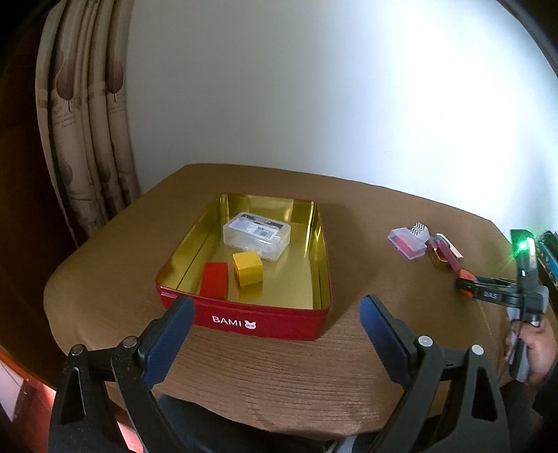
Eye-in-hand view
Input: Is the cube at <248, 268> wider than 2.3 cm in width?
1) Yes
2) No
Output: 1) Yes
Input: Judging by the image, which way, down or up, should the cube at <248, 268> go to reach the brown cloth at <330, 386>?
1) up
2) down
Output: 2) down
